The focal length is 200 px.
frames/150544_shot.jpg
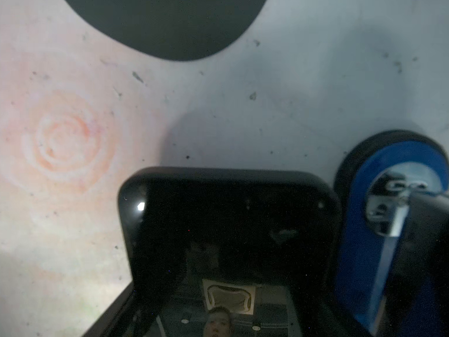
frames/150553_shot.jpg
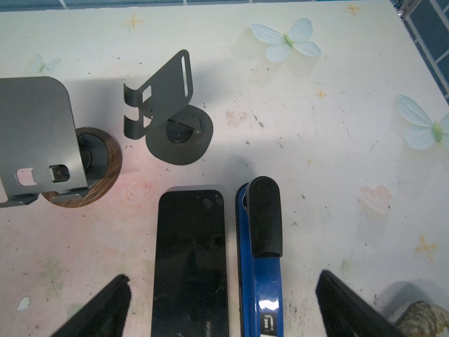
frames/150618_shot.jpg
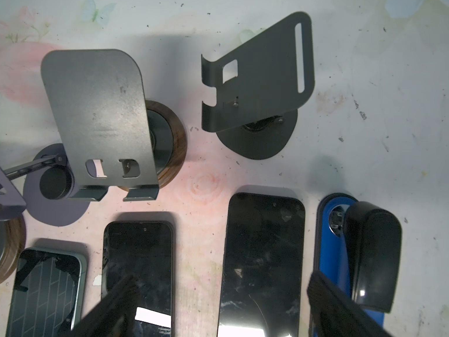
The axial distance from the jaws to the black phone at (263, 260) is 6.7 cm.
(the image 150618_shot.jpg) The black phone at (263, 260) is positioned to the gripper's right.
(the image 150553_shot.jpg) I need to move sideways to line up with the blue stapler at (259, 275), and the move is 3.4 cm to the right.
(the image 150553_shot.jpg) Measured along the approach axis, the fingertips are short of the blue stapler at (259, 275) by 4.6 cm.
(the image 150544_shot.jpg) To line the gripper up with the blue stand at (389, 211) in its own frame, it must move 4.0 cm up.
